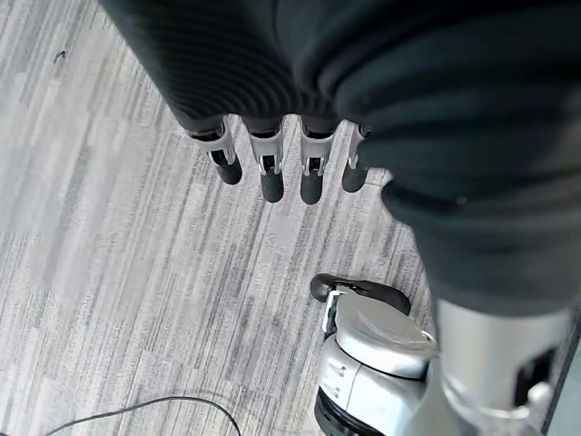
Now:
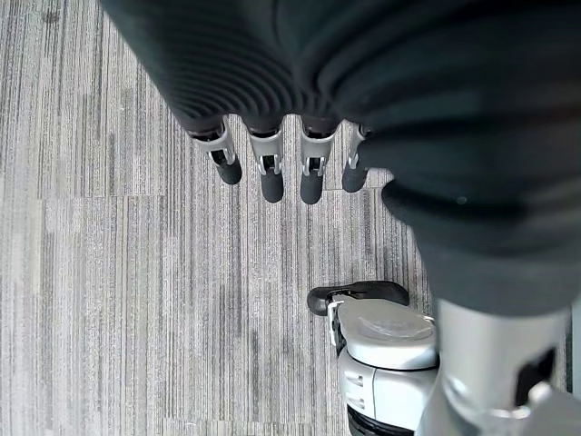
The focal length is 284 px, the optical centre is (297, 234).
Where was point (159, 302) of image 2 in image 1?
[171, 242]
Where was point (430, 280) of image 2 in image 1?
on the gripper
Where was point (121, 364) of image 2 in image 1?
[119, 288]
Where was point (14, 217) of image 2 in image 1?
[58, 121]
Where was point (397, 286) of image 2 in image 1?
[402, 295]
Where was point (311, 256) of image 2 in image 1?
[327, 242]
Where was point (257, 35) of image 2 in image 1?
on the gripper
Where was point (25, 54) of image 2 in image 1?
out of view
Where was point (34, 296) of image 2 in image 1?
[57, 201]
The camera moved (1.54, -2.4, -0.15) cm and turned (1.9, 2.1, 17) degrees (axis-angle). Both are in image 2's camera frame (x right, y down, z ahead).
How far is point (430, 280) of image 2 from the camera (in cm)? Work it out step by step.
Match in image 1: it moves with the camera, so can't triangulate
Depth: about 8.4 cm
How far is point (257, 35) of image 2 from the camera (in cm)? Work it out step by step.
Match in image 1: it moves with the camera, so can't triangulate
Depth: about 6.2 cm
